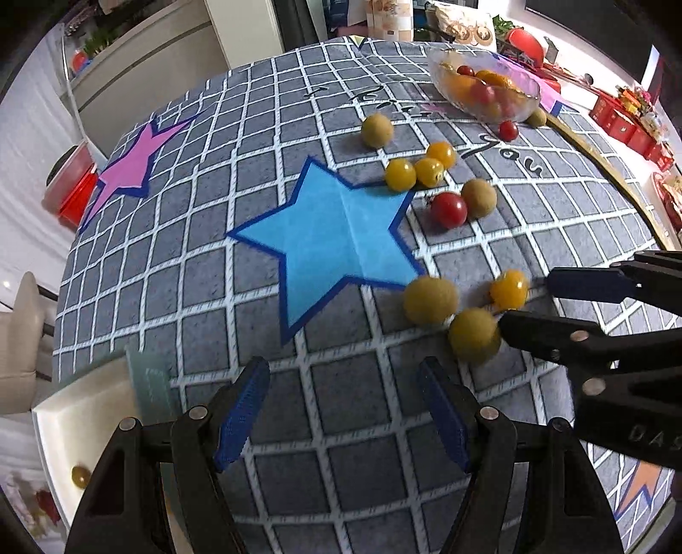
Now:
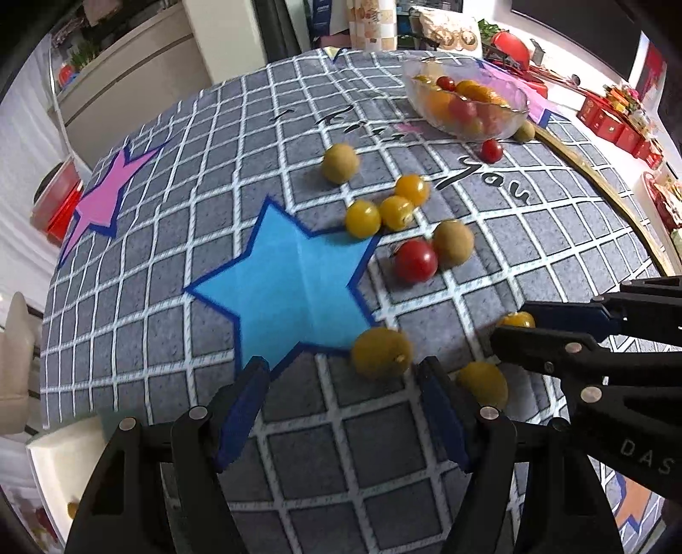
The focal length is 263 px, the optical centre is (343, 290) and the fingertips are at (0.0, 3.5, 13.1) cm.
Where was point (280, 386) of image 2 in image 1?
[325, 316]
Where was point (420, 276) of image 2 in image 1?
[453, 222]
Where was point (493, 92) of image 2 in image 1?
[509, 80]
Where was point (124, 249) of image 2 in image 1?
[159, 204]
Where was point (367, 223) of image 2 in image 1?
[405, 177]
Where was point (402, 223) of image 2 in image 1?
[434, 180]
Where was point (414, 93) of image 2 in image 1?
[438, 77]
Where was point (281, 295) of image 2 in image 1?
[325, 236]
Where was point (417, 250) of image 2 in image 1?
[449, 200]
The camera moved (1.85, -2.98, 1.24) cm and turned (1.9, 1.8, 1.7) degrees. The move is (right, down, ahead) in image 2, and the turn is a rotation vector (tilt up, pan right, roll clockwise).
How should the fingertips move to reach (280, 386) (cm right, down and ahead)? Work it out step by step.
Match in image 1: (325, 316)
Lens distortion: too large to triangulate
Estimated depth ≈ 12.2 cm
Right of the camera ≈ -3.1 cm
Down from the camera ≈ 4.8 cm
From the fingertips = (right, down, depth) - fingertips = (-3.1, 4.8, 12.2) - (0.0, 3.5, 13.1) = (-3.1, 1.3, -0.9) cm
Between the fingers? maybe
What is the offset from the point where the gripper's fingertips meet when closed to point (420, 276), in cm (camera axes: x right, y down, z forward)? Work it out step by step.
Match in image 1: (453, 222)
Lens distortion: too large to triangulate
Estimated depth ≈ 12.6 cm
Right of the camera = (x - centre x) * depth / focal length = (420 - 343) * 12.6 / 263 = 3.7 cm
Down from the camera = (y - centre y) * depth / focal length = (276 - 290) * 12.6 / 263 = -0.7 cm
From the fingertips = (right, down, depth) - fingertips = (3.7, -0.7, 12.6) - (0.0, 3.5, 13.1) = (3.7, -4.2, -0.5) cm
Between the fingers? no
